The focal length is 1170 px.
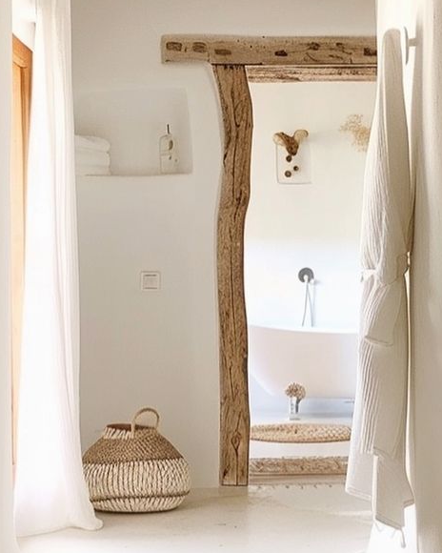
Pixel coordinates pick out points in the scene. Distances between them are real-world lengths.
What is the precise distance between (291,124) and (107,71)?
341 centimetres

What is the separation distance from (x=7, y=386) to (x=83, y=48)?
2427 mm

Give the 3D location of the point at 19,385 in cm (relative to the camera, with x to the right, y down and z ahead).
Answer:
(-81, 44, 470)

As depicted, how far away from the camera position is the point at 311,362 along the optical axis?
7.99 m

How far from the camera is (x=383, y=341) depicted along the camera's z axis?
2.88m

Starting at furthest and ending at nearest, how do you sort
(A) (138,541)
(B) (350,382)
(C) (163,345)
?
(B) (350,382), (C) (163,345), (A) (138,541)

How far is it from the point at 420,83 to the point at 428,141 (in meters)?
0.18

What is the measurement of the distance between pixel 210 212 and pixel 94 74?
845 millimetres

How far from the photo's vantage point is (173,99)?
229 inches

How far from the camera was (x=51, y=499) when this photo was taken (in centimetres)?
477

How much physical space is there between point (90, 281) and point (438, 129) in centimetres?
316

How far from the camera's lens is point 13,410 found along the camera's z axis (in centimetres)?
488

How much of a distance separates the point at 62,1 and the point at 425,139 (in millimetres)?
2343

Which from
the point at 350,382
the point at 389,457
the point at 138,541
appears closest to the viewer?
the point at 389,457

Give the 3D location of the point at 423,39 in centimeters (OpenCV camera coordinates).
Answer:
(49, -57, 288)

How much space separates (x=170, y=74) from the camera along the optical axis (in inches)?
225

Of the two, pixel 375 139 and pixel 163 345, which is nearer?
pixel 375 139

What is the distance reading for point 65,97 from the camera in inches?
187

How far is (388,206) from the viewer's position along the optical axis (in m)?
2.90

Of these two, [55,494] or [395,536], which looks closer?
[395,536]

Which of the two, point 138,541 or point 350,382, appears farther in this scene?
point 350,382

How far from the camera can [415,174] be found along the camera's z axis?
117 inches

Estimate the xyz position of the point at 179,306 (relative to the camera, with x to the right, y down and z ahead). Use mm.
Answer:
(-200, 147, 5685)
